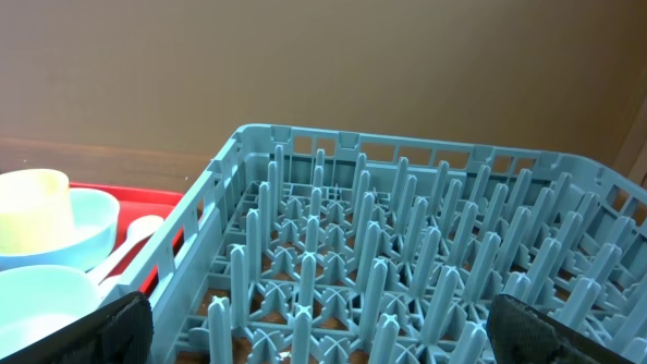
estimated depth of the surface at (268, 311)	0.312m.
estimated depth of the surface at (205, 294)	0.330m.
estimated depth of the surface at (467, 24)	0.532m.
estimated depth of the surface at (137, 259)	0.226m.
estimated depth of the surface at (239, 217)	0.430m.
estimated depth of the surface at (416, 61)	0.556m.
